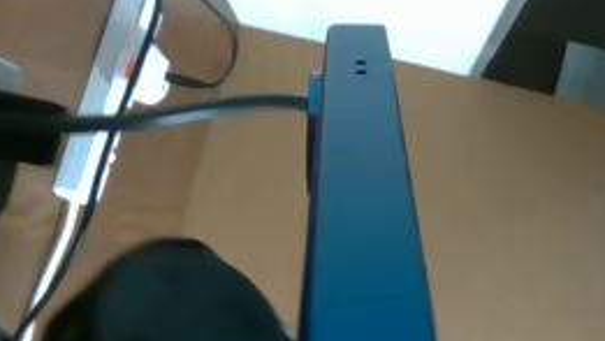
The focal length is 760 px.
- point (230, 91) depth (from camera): 1102 millimetres
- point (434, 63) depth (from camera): 1059 millimetres
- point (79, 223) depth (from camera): 731 millimetres
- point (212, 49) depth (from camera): 1027 millimetres
